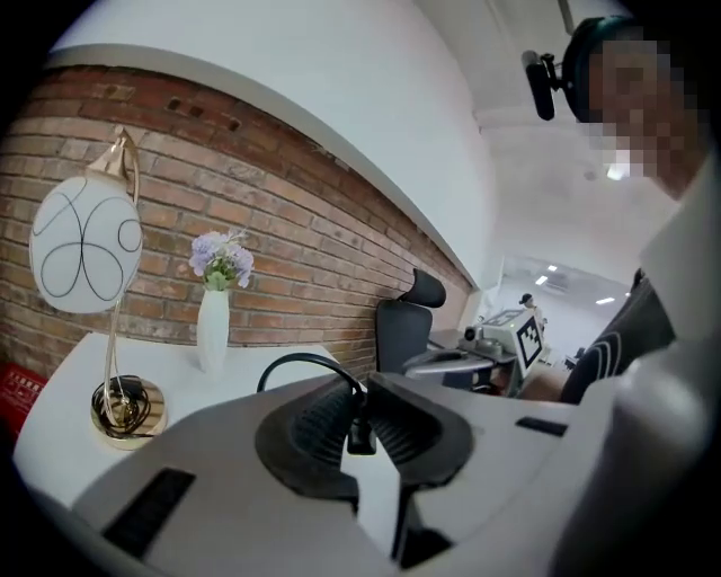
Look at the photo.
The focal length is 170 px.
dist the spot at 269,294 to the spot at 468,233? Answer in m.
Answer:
Roughly 1.471 m
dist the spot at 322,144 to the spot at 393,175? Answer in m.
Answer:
Roughly 0.261 m
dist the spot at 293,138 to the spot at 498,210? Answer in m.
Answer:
Roughly 3.091 m
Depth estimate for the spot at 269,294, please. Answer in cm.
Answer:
Roughly 50.5 cm
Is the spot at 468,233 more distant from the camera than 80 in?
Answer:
No
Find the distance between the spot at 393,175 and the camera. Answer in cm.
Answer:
Roughly 53.3 cm
